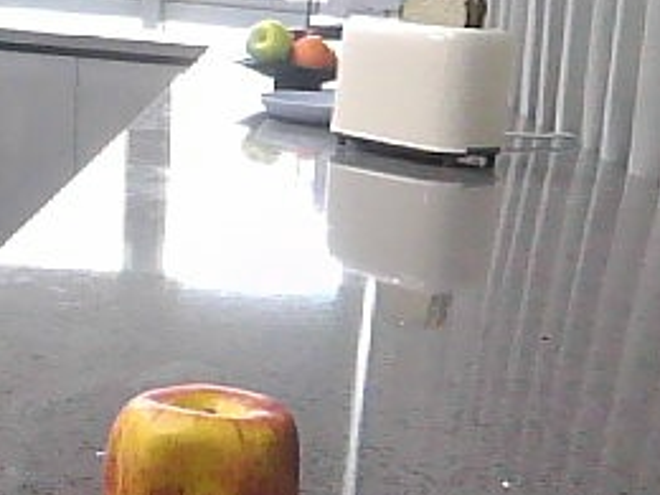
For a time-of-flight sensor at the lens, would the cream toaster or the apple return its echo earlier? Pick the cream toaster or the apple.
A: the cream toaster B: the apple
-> B: the apple
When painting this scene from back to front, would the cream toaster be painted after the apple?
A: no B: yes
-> A: no
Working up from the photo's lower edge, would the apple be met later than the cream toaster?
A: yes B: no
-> B: no
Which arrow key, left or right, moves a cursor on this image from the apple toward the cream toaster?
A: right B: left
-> A: right
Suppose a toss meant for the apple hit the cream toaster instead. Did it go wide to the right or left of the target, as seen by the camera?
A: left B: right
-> B: right
